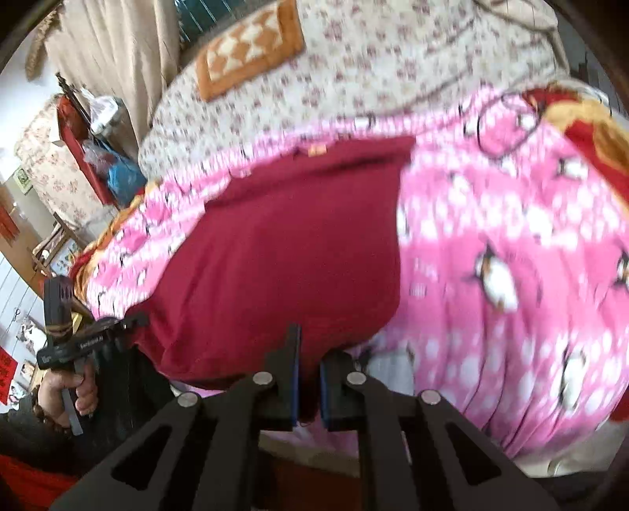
- the point at (x=423, y=140)-the point at (x=310, y=150) closer to camera: point at (x=423, y=140)
- more distant: the point at (x=226, y=304) or the point at (x=321, y=171): point at (x=321, y=171)
- the point at (x=323, y=215) depth value (meters): 0.26
- farther item, the point at (x=356, y=92) vs the point at (x=282, y=236): point at (x=356, y=92)
- real distance the point at (x=310, y=150) to the point at (x=282, y=236) (meters): 0.34
- 3D distance between the point at (x=321, y=171) and the point at (x=423, y=140) (meters): 0.21
